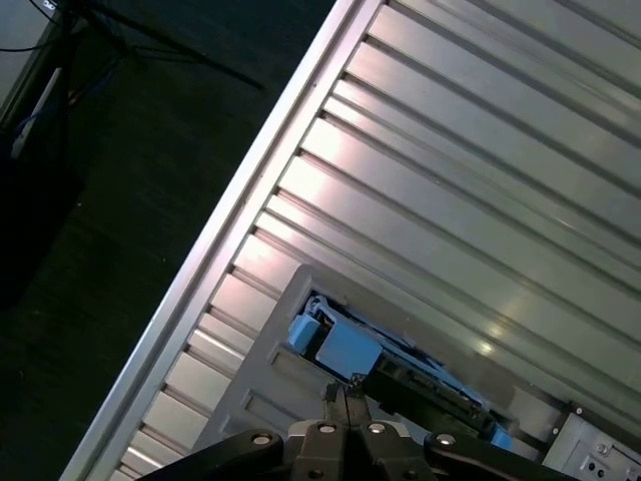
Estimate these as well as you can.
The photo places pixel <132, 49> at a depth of 1.092 metres.
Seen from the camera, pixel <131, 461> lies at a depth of 0.342 metres.
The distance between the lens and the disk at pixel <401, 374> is 0.194 metres.
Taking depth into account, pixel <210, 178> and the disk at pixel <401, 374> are 1.061 metres apart.
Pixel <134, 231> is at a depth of 1.154 metres.
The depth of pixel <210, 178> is 1.157 metres.
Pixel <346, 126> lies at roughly 0.352 metres from the camera.
